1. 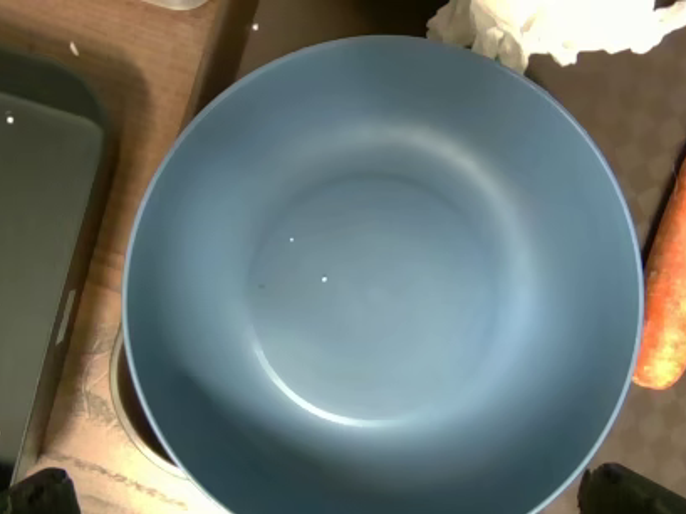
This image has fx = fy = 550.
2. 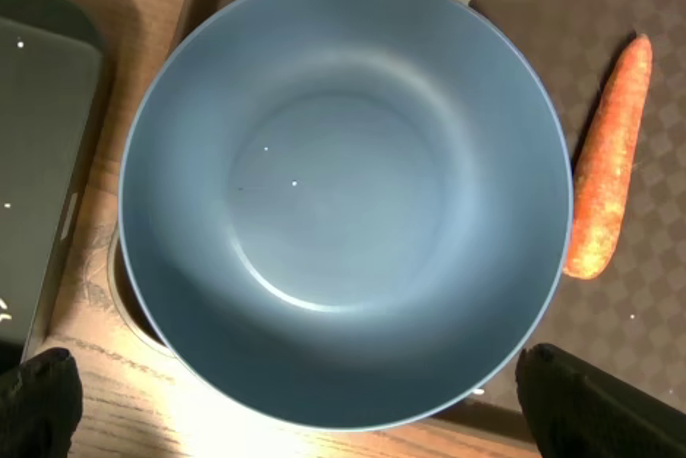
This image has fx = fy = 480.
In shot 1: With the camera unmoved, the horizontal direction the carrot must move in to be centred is left.
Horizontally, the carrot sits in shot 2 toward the right.
